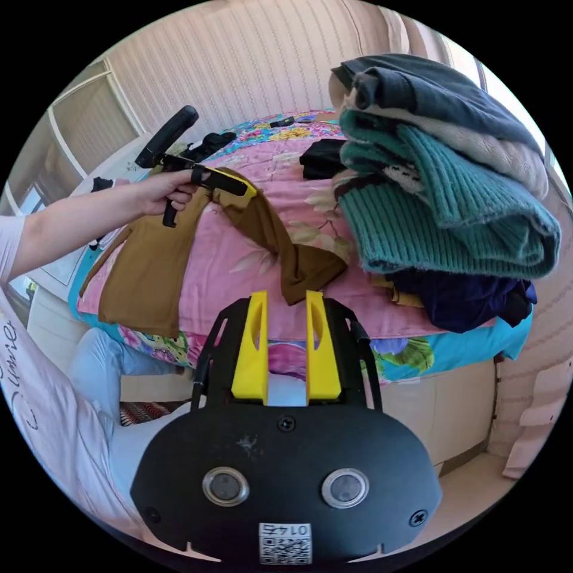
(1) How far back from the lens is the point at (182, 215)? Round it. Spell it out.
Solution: forty-one centimetres
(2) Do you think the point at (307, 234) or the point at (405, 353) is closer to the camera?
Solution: the point at (405, 353)
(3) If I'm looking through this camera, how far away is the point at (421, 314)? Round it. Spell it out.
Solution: seventeen centimetres
